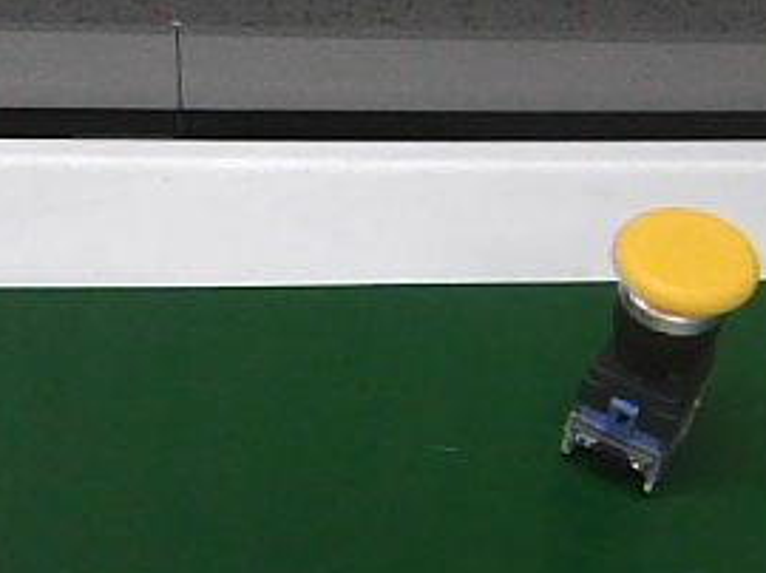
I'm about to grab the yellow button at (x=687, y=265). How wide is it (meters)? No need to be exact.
Just about 0.04 m.

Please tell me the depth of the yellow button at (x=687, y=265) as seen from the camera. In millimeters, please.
352 mm or so.

